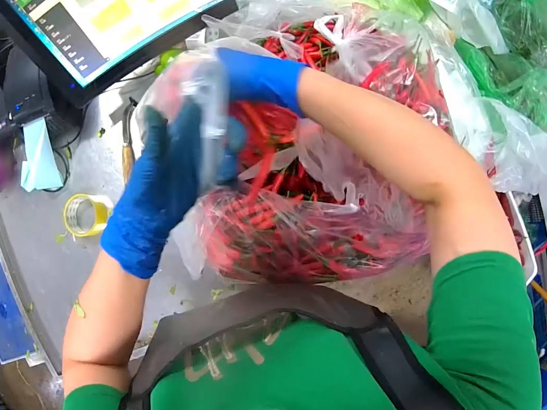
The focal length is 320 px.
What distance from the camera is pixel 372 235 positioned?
0.38 m

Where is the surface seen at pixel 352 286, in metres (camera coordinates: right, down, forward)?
(0.385, 0.387, 1.486)

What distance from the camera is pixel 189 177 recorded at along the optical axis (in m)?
0.28

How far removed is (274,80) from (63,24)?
0.43m

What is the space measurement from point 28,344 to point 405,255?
1163 millimetres

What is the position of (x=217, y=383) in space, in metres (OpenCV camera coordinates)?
(-0.041, 0.145, 0.230)

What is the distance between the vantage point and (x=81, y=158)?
63.4 cm

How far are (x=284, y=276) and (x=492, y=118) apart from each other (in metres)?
0.63

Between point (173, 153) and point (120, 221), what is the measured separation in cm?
8.1

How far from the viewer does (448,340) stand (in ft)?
0.66

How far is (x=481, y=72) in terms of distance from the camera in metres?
0.59

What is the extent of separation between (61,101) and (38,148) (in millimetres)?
121

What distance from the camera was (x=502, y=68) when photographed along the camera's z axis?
63.1cm

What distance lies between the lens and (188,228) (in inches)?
22.58

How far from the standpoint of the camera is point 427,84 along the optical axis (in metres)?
0.46

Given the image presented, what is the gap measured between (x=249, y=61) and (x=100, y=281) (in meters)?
0.26

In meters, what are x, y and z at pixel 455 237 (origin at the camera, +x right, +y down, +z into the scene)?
(0.148, 0.025, 0.230)

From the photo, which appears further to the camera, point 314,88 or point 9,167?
point 9,167

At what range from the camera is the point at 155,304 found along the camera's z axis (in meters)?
0.61
